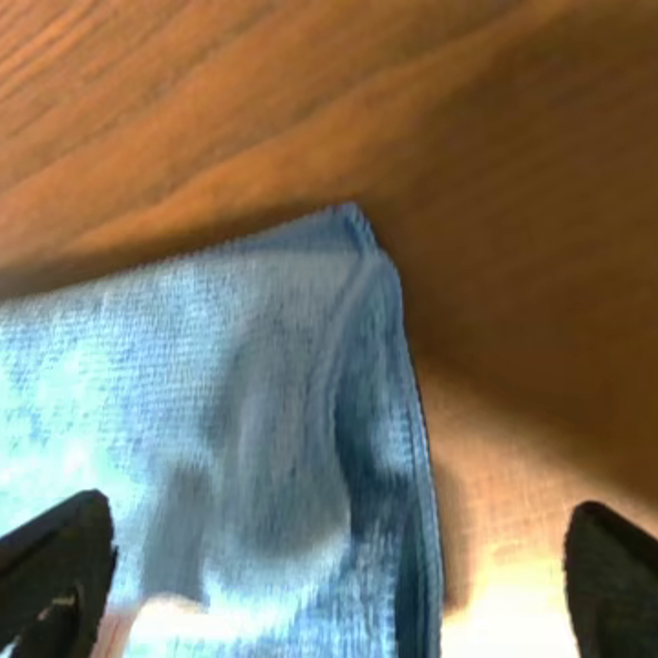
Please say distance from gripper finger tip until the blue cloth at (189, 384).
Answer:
approximately 5.2 centimeters
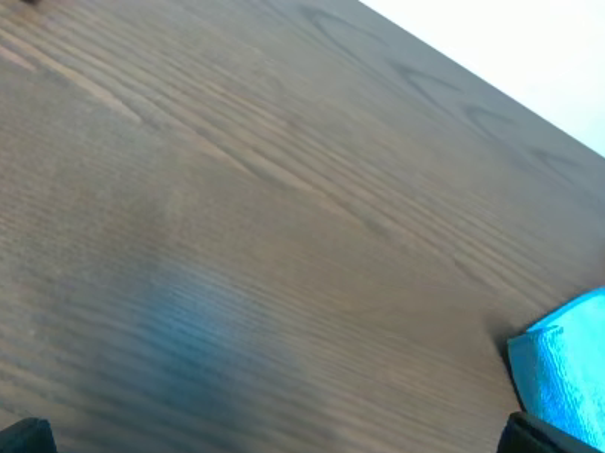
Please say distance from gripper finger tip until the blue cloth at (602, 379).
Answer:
approximately 35.3 centimeters
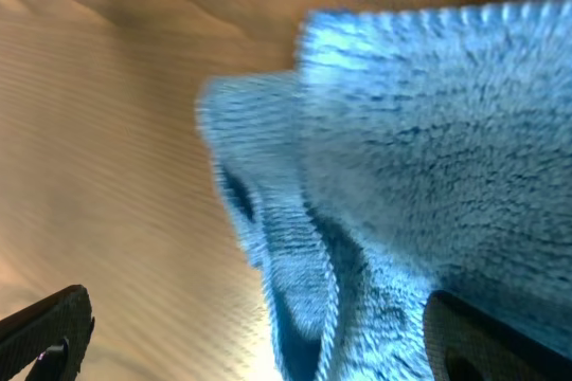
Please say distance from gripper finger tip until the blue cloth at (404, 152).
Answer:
approximately 6.8 centimeters
